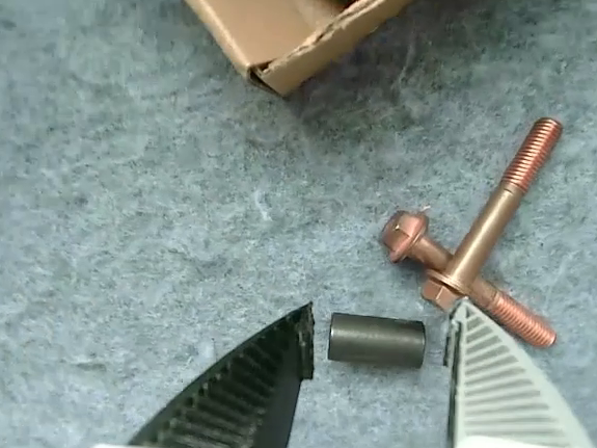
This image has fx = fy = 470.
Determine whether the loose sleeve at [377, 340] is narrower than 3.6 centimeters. yes
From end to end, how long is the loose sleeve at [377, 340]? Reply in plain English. I'd put the loose sleeve at [377, 340] at 3.4 centimeters.
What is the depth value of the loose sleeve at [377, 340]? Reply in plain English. It's about 16.7 centimeters away.
